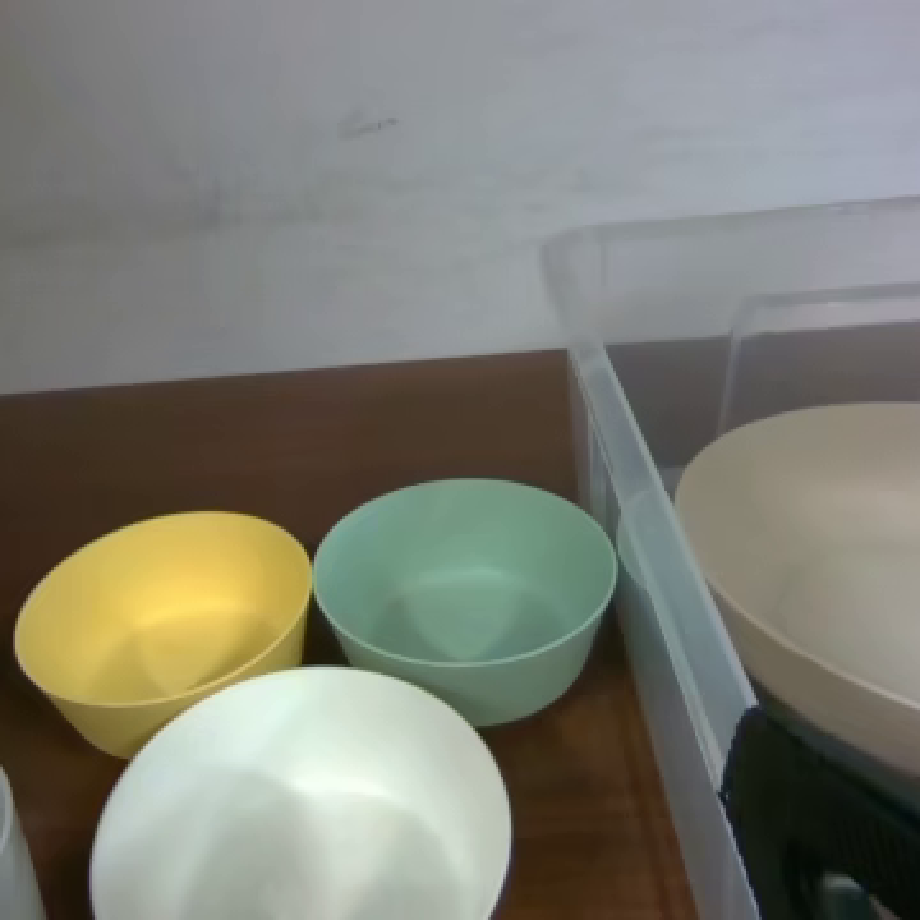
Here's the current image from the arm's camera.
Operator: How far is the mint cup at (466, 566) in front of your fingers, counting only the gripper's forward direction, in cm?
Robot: Around 25.7 cm to go.
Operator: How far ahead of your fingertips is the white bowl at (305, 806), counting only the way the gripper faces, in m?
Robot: About 0.132 m along the axis.
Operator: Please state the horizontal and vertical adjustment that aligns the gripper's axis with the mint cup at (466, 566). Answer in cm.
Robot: You'd move 5.9 cm right and 14.3 cm down.
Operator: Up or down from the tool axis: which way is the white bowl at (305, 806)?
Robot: It's down.
